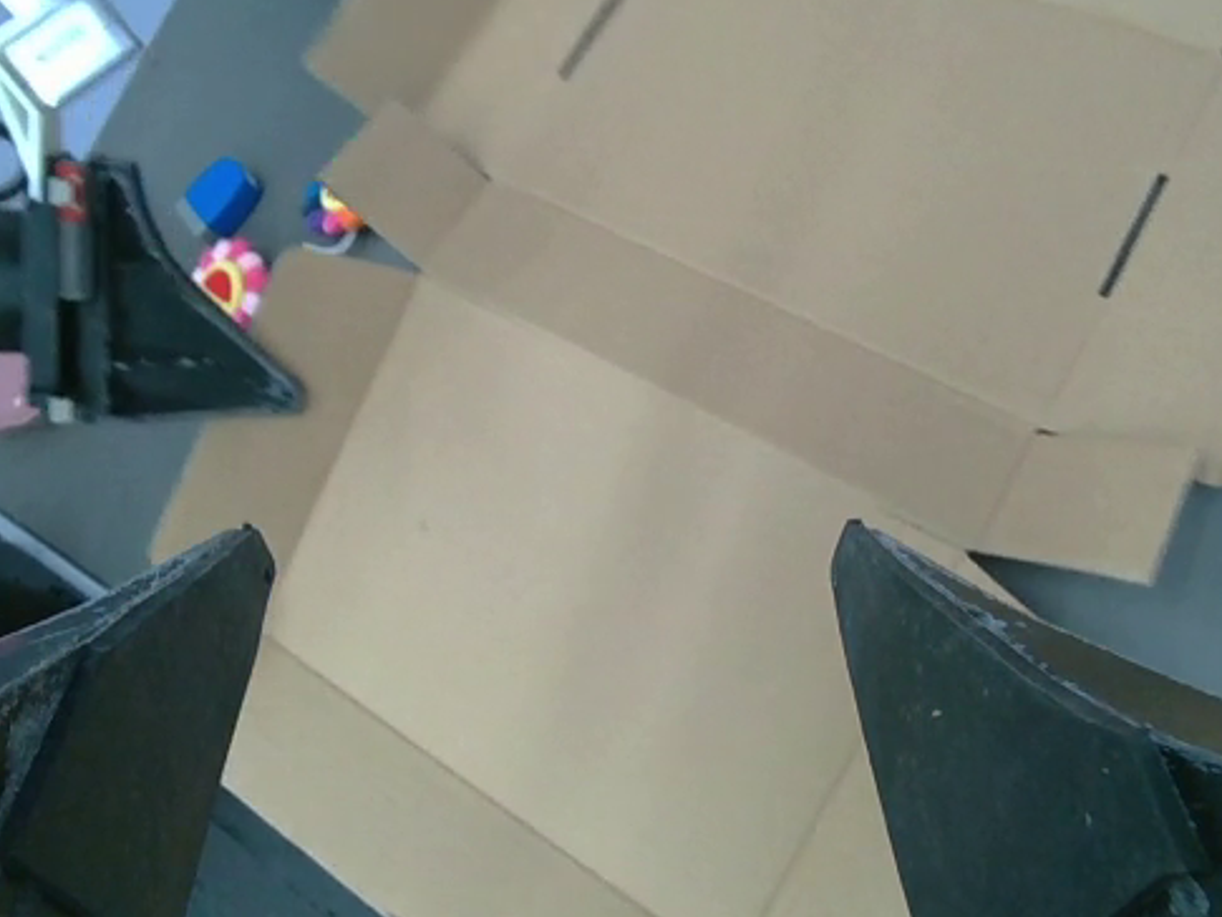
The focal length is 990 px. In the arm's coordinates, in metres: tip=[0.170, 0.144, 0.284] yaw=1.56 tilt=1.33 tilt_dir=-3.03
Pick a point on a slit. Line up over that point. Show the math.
Slit: at (1155, 195)
Spot straight below the gripper: (883, 737)
Error right in the picture: about 0.135 m
Error up in the picture: about 0.203 m
Picture right, in the arm's axes = (cos(yaw), sin(yaw)) = (cos(1.56), sin(1.56)) = (0.011, 1.000)
Picture up, in the arm's axes = (-sin(yaw), cos(yaw)) = (-1.000, 0.011)
Move = error right * picture right + error up * picture up = 0.135 * (0.011, 1.000) + 0.203 * (-1.000, 0.011) = (-0.202, 0.137) m
New position = tip + move = (0.170, 0.144) + (-0.202, 0.137) = (-0.032, 0.281) m
Distance to move = sqrt((-0.202)^2 + 0.137^2) = 0.244 m
Lined up to begin with (within 0.02 m)? 0.244 >= 0.02, so no
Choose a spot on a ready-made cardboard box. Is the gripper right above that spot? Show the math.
Ready-made cardboard box: at (903, 175)
Spot straight below the gripper: (883, 737)
Error right in the picture: about 0.040 m
Error up in the picture: about 0.242 m
Picture right, in the arm's axes = (cos(yaw), sin(yaw)) = (cos(1.56), sin(1.56)) = (0.011, 1.000)
Picture up, in the arm's axes = (-sin(yaw), cos(yaw)) = (-1.000, 0.011)
Move = error right * picture right + error up * picture up = 0.040 * (0.011, 1.000) + 0.242 * (-1.000, 0.011) = (-0.242, 0.043) m
New position = tip + move = (0.170, 0.144) + (-0.242, 0.043) = (-0.072, 0.187) m
Distance to move = sqrt((-0.242)^2 + 0.043^2) = 0.246 m
Lined up (within 0.02 m)? 0.246 >= 0.02, so no
